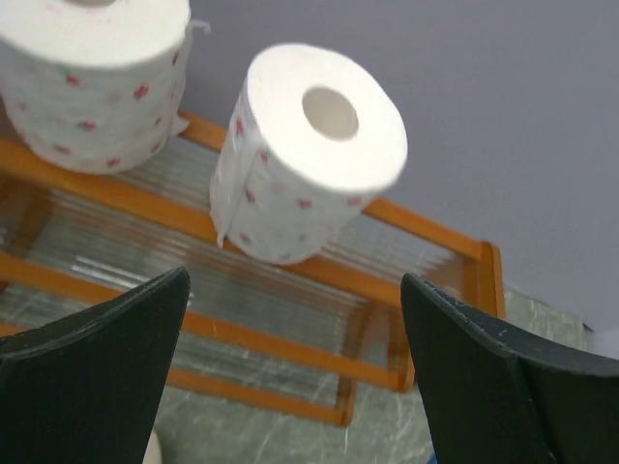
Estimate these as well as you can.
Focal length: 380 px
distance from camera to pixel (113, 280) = 51.7 centimeters
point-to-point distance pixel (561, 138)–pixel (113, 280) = 61.0 centimeters
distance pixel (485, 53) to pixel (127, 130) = 35.2 centimeters
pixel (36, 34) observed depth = 17.4 centimeters
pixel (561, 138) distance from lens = 46.2 centimeters
